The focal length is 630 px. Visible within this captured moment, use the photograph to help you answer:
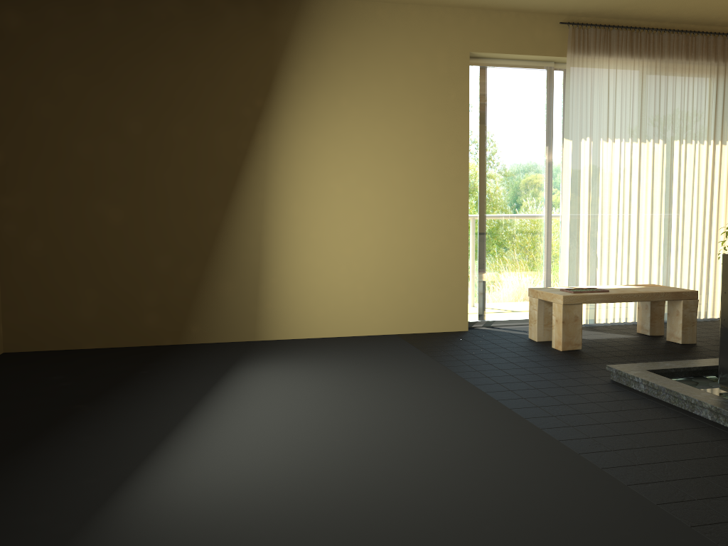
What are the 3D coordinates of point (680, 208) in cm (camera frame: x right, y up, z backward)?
(284, 49, -565)

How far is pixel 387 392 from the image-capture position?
3.46 m

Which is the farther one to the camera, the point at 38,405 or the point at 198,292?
the point at 198,292

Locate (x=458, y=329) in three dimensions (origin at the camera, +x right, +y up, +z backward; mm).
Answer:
(794, -557, -5310)

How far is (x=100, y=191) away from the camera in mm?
4624

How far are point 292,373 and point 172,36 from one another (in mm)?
2668

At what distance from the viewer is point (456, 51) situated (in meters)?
5.15

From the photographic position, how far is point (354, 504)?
6.86 ft

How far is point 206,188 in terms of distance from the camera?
189 inches

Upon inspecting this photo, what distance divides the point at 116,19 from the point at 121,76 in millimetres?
405

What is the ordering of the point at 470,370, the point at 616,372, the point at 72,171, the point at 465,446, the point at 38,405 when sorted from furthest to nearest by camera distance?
the point at 72,171, the point at 470,370, the point at 616,372, the point at 38,405, the point at 465,446

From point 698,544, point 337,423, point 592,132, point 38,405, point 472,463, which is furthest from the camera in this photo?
point 592,132

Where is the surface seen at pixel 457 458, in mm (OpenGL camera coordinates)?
(368, -770, -2484)

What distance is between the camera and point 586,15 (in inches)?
211

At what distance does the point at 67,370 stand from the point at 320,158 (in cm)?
236

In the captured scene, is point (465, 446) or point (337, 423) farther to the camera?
point (337, 423)

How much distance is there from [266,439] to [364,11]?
357cm

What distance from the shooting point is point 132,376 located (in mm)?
3840

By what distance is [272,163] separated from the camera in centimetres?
489

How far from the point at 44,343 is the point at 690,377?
4.34 metres

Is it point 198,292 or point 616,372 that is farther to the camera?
point 198,292

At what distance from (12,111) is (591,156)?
4559 mm

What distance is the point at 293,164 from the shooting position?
492 cm
